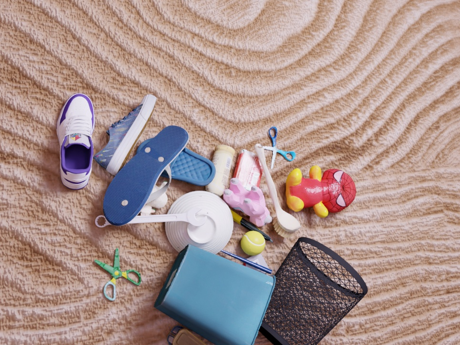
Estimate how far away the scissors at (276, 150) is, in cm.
129.2
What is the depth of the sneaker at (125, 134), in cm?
111.6
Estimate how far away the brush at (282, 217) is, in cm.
120.4
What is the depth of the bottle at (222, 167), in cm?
118.6
